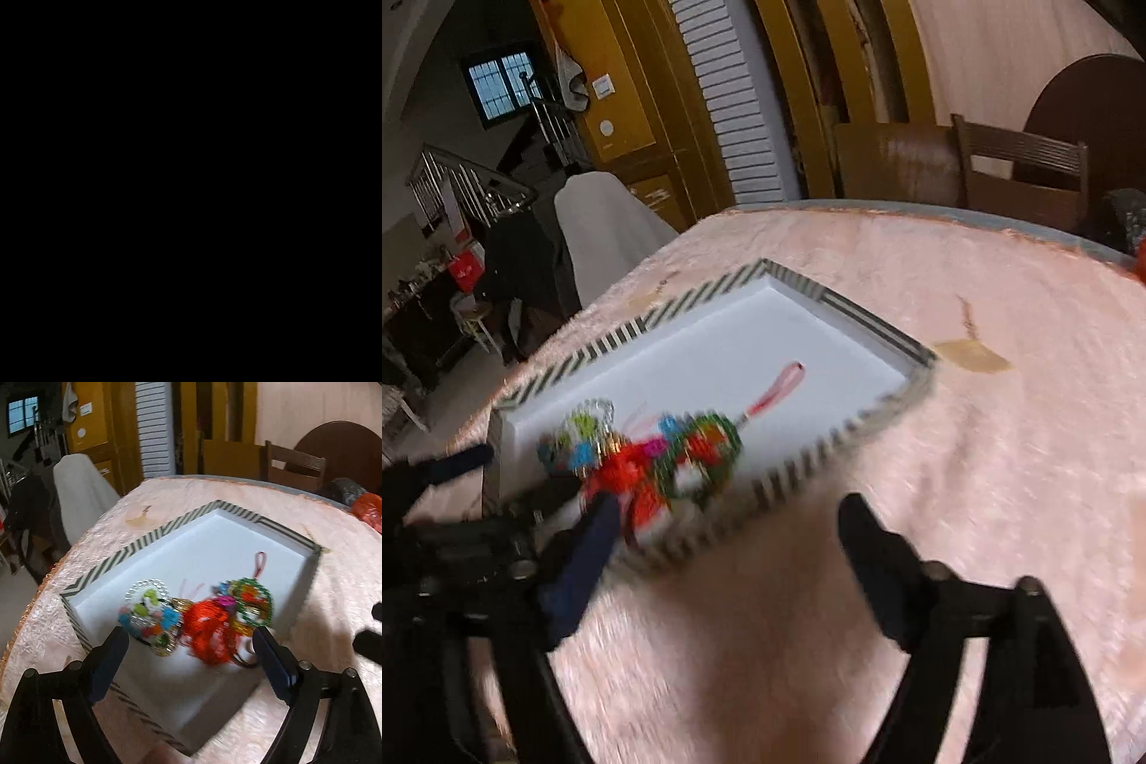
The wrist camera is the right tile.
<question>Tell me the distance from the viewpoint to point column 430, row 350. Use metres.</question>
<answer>Somewhere near 2.150 m.</answer>
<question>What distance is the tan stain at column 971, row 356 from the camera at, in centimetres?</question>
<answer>Its depth is about 26.5 cm.</answer>
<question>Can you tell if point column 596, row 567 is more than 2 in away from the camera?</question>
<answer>yes</answer>
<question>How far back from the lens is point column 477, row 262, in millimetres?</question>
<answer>It's roughly 1895 mm from the lens.</answer>
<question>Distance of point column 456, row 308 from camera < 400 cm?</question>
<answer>yes</answer>
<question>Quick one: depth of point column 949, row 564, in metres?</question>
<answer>Depth: 0.157 m.</answer>
